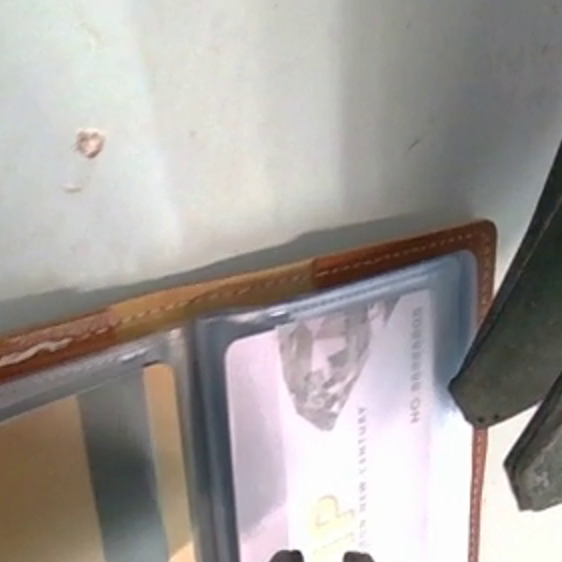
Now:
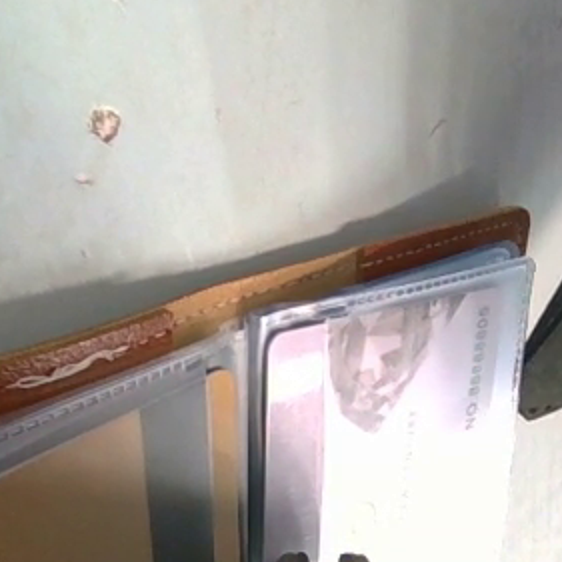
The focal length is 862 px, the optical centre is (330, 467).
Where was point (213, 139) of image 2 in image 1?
[188, 155]
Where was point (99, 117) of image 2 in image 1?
[84, 137]
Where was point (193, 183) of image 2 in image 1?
[171, 192]
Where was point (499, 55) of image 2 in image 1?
[474, 80]
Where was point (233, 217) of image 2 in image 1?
[210, 222]
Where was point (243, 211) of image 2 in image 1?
[219, 217]
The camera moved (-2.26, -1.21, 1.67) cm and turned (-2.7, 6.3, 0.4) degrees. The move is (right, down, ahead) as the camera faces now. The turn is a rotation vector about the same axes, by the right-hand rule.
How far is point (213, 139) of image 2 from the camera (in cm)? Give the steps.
Same point in image 1: (188, 155)
Lens distortion: small
Corrected for the turn = (188, 155) rotated by (2.7, -6.3, -0.4) degrees = (82, 101)
Disparity in x = 82 - 213 = -131 px
Pixels from centre = 82 - 330 = -248 px
Depth = (focal length · move right - pixels from centre · move ahead) / disparity = (862 · (-2.26) - (-248) · 1.67) / (-131) = (-1948.12 - (-414.16)) / (-131) = -1533.96 / (-131) = 11.7 cm
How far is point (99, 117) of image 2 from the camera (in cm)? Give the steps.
Same point in image 1: (84, 137)
Lens distortion: small
Corrected for the turn = (84, 137) rotated by (2.7, -6.3, -0.4) degrees = (-31, 78)
Disparity in x = -31 - 99 = -130 px
Pixels from centre = -31 - 330 = -361 px
Depth = (focal length · move right - pixels from centre · move ahead) / disparity = (862 · (-2.26) - (-361) · 1.67) / (-130) = (-1948.12 - (-602.87)) / (-130) = -1345.25 / (-130) = 10.3 cm
